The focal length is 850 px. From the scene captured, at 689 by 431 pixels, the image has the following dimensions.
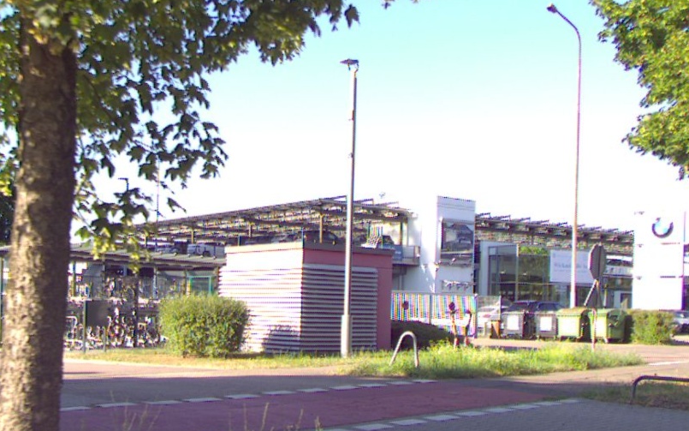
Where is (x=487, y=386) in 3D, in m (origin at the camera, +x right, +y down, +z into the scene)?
(2.27, 2.68, 14.20)

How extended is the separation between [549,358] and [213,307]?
775 centimetres

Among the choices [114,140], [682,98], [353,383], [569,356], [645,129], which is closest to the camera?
[114,140]

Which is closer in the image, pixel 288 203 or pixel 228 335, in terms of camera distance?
pixel 228 335

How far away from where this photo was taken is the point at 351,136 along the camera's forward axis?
2244cm

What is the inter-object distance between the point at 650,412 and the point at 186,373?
744 centimetres

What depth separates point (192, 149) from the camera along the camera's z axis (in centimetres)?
580

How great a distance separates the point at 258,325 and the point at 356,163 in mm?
5237

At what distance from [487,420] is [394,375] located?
15.0ft

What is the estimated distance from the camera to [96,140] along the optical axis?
536 centimetres

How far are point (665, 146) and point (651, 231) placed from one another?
26.0 m

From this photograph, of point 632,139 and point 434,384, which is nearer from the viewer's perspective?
point 434,384

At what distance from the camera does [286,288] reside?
23.3 meters

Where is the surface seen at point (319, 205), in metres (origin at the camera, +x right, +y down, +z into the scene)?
(-1.88, -0.65, 60.69)

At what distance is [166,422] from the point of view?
27.9 ft

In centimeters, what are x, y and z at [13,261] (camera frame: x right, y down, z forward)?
(-184, 24, 452)

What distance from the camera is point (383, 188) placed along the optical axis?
69207 mm

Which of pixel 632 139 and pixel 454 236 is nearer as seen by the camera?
pixel 632 139

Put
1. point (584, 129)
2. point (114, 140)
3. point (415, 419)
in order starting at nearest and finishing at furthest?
point (114, 140) → point (415, 419) → point (584, 129)

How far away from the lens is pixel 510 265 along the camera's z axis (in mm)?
71569

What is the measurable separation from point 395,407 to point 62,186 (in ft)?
23.4

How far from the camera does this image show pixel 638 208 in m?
42.3

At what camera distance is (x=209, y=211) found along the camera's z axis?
6966cm
